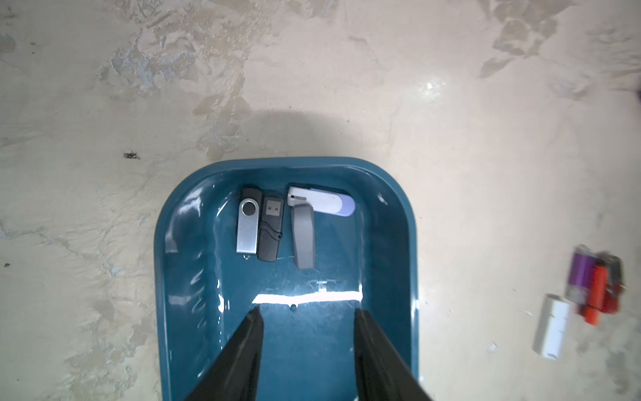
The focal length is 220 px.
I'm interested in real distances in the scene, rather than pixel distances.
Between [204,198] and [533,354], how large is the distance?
1.160 feet

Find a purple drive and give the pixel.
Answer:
(580, 273)

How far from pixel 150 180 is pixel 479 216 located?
1.000ft

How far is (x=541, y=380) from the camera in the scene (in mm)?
236

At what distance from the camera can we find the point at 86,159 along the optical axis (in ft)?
0.609

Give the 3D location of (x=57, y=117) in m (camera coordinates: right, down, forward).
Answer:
(-0.208, -0.059, 0.182)

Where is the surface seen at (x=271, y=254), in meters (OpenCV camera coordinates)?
(-0.035, 0.048, 0.194)

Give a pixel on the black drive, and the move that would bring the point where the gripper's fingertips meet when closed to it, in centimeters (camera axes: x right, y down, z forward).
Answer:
(270, 229), offset (-3.6, -2.3, 9.7)

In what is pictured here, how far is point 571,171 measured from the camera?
0.226 meters

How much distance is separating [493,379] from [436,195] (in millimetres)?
192

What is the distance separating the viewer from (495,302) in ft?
0.741

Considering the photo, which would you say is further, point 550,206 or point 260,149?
point 550,206

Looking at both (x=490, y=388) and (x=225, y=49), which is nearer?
(x=225, y=49)

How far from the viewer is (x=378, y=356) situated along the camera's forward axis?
0.242 feet

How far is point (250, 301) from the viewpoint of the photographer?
200mm

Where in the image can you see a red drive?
[596,295]

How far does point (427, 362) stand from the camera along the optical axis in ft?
0.728

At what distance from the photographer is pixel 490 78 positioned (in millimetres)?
213

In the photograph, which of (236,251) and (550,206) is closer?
(236,251)

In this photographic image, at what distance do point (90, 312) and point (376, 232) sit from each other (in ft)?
0.830
